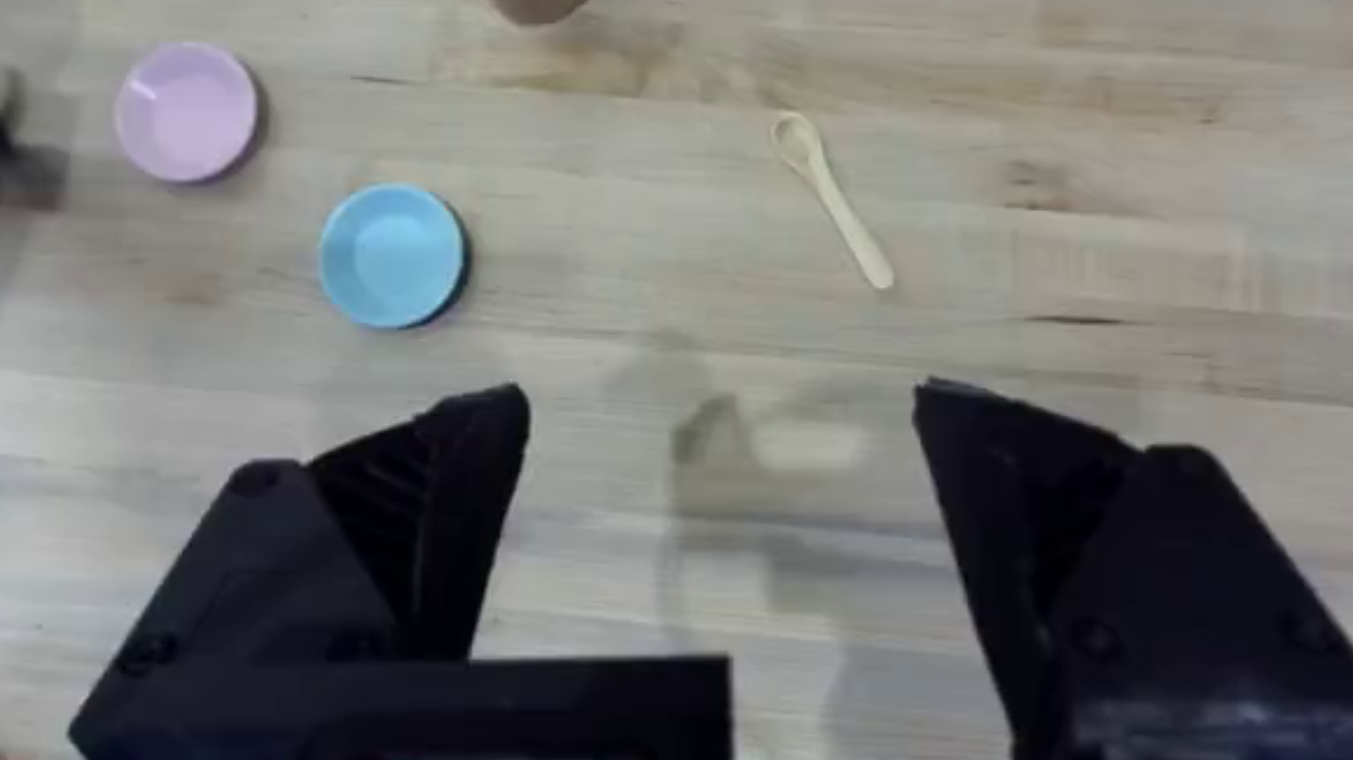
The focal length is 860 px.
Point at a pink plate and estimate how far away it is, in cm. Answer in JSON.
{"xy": [188, 97], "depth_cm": 48.0}
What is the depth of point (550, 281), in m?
0.47
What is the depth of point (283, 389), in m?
0.47
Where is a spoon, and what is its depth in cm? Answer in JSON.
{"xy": [795, 136], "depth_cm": 46.7}
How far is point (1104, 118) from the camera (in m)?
0.47
